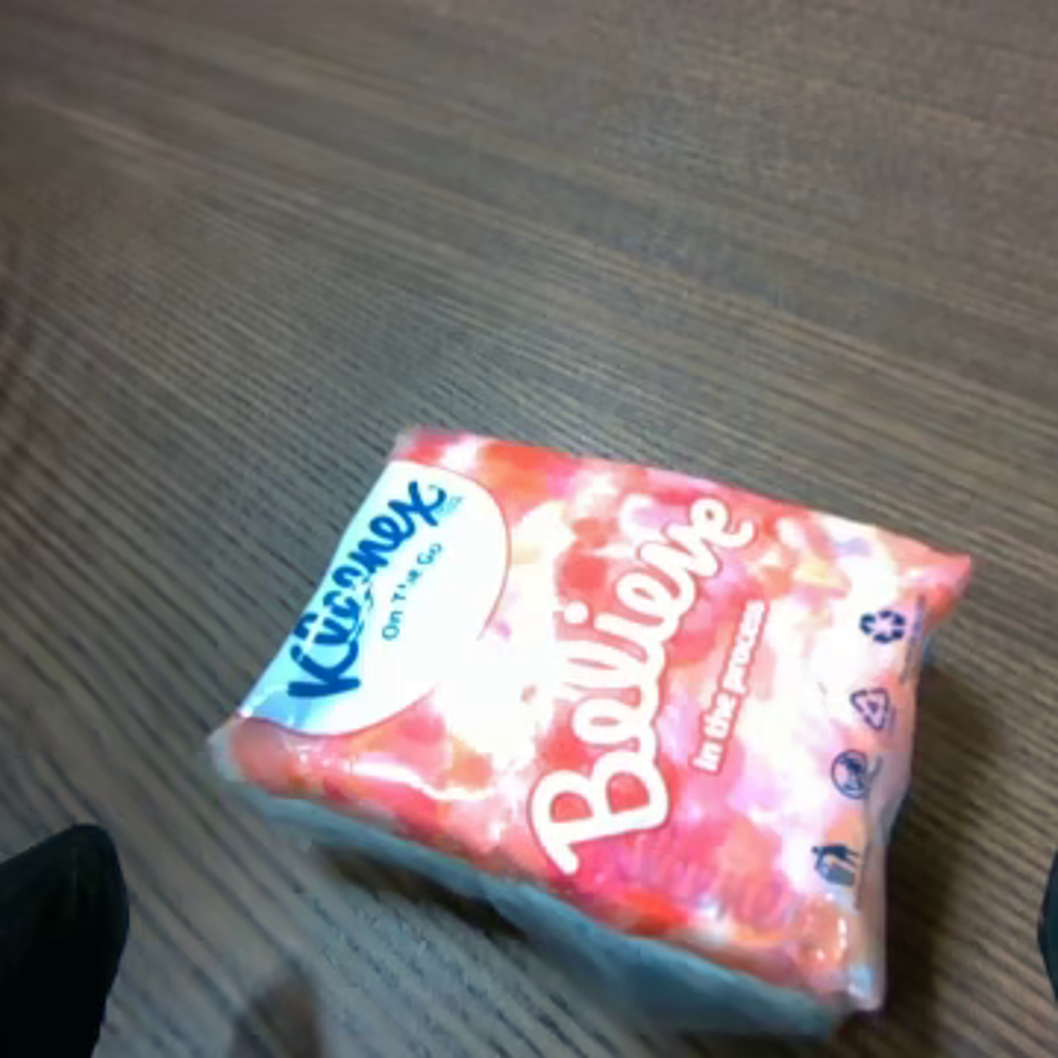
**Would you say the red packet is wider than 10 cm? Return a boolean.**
false

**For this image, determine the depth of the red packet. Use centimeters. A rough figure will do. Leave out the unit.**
10

